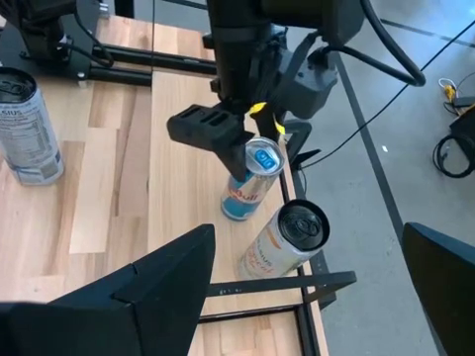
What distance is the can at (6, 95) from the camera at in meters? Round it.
approx. 0.32 m
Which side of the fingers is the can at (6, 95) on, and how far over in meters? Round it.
left: 0.29 m
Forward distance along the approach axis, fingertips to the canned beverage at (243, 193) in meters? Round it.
approx. 0.27 m
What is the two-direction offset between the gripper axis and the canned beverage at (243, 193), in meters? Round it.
left: 0.06 m, down: 0.10 m
